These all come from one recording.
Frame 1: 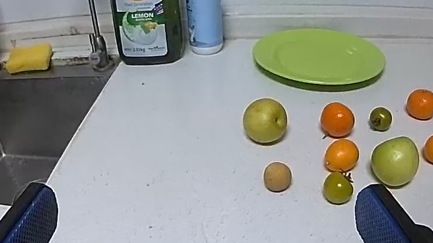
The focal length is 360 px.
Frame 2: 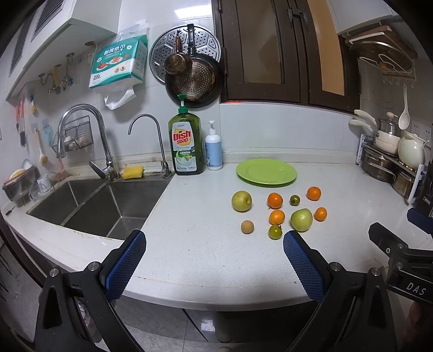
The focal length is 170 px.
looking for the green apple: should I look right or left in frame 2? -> right
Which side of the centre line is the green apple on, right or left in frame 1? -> right
